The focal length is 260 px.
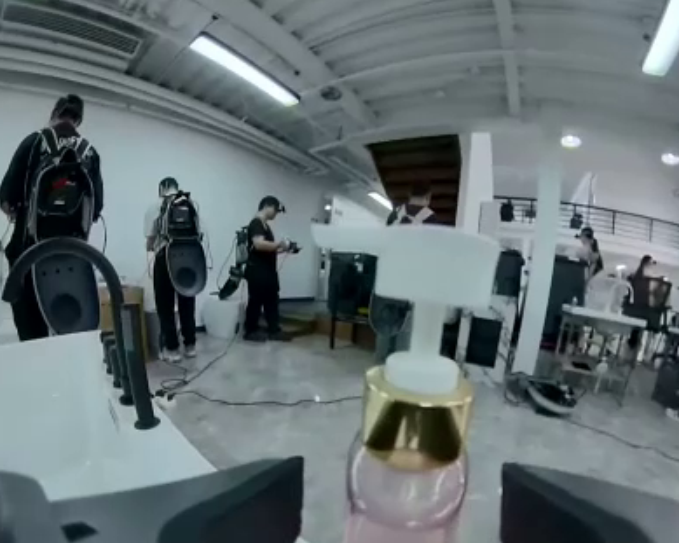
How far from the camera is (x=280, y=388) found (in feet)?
6.101

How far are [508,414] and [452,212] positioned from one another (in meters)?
3.223

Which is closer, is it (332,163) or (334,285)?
(334,285)

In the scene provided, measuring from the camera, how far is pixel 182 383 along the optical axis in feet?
5.953

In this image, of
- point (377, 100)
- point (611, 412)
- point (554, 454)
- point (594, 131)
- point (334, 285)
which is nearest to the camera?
point (554, 454)

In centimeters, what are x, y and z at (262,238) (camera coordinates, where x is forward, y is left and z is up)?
(307.4, 86.8, 38.4)

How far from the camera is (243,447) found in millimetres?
1144

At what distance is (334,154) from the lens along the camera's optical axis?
408.1 cm

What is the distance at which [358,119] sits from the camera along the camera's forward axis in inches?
118.55

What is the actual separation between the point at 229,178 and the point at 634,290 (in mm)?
5032

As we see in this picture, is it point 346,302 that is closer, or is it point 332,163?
point 346,302

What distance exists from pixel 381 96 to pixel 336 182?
2.387m

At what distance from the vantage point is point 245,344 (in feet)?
9.599

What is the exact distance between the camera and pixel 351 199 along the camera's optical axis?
5310 millimetres

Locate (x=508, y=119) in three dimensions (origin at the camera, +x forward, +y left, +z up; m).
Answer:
(2.268, -1.624, 1.666)

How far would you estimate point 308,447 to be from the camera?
46.02 inches

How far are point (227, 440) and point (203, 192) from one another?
3005 mm
